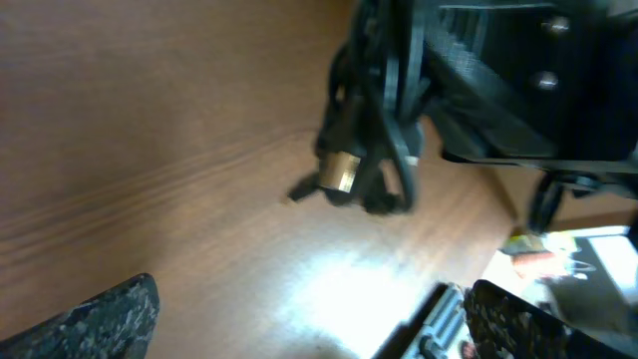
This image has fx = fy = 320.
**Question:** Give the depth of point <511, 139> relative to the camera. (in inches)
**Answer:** About 5.0 in

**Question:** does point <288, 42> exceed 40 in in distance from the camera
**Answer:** No

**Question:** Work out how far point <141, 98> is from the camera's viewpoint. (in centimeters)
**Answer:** About 36.0 cm

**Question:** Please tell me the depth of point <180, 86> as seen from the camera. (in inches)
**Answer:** About 15.4 in

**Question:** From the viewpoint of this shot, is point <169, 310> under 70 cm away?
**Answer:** Yes

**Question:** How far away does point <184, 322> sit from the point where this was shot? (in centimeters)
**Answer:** About 31.6 cm

